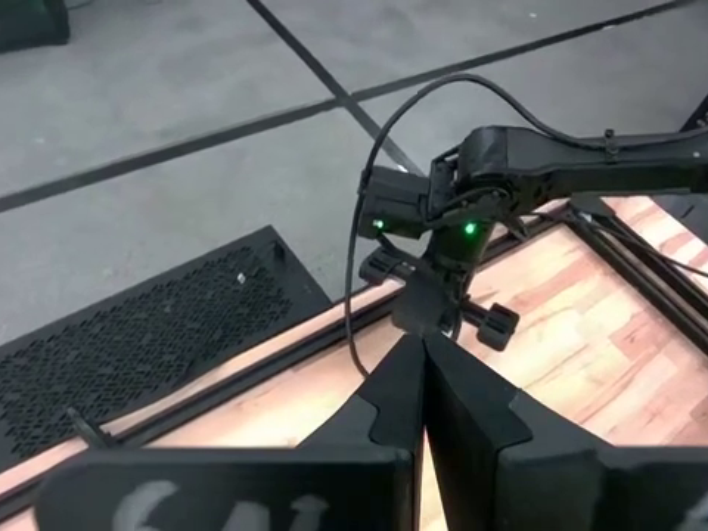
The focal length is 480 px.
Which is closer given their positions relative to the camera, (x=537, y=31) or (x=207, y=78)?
(x=207, y=78)

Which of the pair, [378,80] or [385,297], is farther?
[378,80]

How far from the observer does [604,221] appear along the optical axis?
75.7cm

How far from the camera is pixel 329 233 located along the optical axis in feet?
5.852

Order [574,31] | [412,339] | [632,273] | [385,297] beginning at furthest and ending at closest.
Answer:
[574,31] > [632,273] > [385,297] > [412,339]

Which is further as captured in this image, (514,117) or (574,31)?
(574,31)

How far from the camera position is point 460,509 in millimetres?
74

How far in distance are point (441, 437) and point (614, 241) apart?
0.772m

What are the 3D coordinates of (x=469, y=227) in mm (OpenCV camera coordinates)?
(109, -35, 446)

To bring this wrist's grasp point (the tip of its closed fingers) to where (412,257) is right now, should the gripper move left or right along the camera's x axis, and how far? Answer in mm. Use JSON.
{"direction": "right", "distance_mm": 48}

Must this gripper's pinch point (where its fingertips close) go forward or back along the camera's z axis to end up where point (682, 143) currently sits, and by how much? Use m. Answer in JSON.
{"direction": "forward", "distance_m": 0.263}

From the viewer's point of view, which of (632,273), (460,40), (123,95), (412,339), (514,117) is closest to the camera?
(412,339)

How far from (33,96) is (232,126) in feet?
2.762

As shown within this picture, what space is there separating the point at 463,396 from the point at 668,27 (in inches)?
163.15

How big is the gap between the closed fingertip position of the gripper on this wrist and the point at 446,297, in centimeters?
38.5

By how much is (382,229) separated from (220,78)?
82.76 inches

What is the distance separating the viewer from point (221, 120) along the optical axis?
2098 millimetres

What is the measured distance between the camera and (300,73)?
2.376 metres

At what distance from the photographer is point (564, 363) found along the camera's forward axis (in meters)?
0.618

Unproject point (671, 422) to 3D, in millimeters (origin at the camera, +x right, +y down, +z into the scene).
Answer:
(405, 200, 584)

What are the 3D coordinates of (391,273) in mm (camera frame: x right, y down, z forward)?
(43, 9, 543)

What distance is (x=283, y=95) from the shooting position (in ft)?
7.396

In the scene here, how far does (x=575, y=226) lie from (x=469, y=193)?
0.436 m

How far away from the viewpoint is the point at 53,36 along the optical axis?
231.0 cm

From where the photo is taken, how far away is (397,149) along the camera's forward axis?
6.962 ft

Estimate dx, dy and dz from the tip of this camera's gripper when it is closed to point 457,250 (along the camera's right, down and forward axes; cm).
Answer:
(8.7, -3.5, 35.4)

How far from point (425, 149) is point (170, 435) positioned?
1844mm
